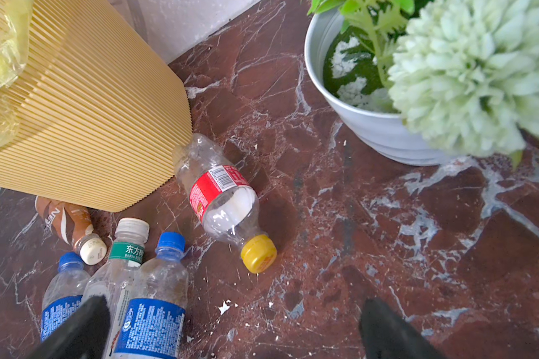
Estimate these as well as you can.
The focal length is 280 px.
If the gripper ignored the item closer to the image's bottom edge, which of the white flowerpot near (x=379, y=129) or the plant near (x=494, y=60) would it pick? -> The plant
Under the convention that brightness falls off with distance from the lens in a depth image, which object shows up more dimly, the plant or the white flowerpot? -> The white flowerpot
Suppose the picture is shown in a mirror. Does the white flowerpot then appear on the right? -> No
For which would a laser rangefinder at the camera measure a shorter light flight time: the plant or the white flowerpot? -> The plant
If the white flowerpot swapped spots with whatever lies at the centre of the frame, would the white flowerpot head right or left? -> Left
